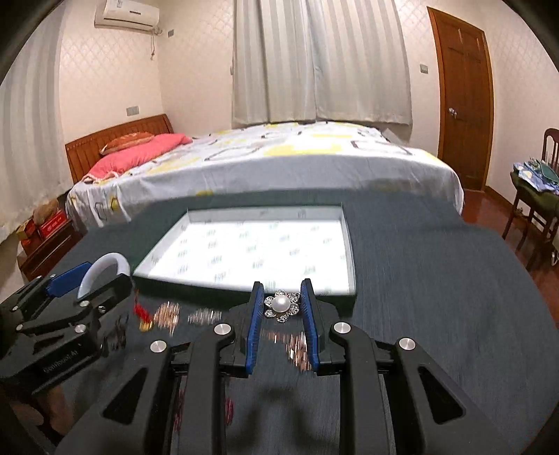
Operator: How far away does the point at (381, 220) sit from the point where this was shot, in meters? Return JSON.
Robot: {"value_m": 0.390}
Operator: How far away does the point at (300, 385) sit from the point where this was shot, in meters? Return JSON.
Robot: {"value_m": 0.163}
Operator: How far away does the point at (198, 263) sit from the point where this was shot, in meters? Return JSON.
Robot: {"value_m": 0.327}
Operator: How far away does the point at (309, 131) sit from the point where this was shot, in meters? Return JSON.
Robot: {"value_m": 1.144}
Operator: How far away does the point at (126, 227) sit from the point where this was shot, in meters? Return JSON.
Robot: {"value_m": 0.479}
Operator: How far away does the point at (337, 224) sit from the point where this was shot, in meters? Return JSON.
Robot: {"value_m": 0.380}
